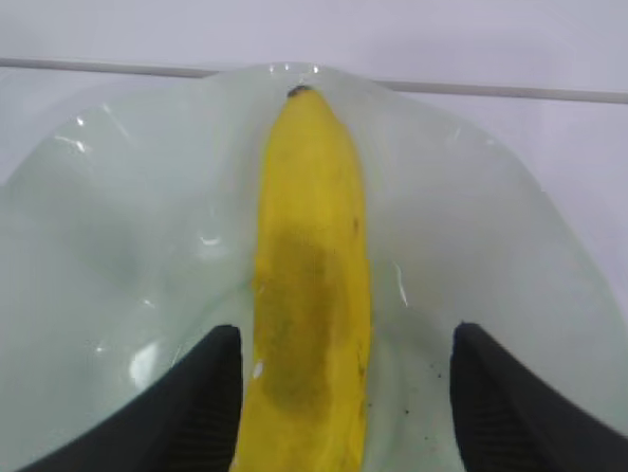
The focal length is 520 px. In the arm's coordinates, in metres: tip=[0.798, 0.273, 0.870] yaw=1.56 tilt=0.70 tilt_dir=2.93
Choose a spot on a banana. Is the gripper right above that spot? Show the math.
Banana: pixel (312, 295)
Spot straight below the gripper: (325, 369)
Gap right in the picture ≈ -0.005 m
Gap up in the picture ≈ 0.022 m
Picture right, in the arm's axes = (cos(yaw), sin(yaw)) = (cos(1.56), sin(1.56)) = (0.011, 1.000)
Picture up, in the arm's axes = (-sin(yaw), cos(yaw)) = (-1.000, 0.011)
Move = gap right · picture right + gap up · picture up = -0.005 · (0.011, 1.000) + 0.022 · (-1.000, 0.011) = (-0.022, -0.005) m
New position = tip + move = (0.798, 0.273) + (-0.022, -0.005) = (0.776, 0.268) m
Length of the move = √((-0.022)² + (-0.005)²) = 0.023 m
Lined up (within 0.02 m)? 0.023 ≥ 0.02, so no
